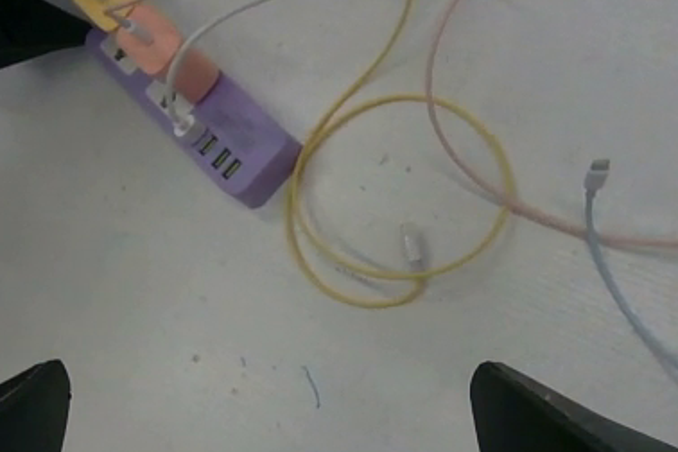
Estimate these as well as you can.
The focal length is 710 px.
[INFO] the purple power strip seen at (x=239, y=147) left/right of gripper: left
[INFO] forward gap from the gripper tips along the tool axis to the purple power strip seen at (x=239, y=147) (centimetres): 23.4
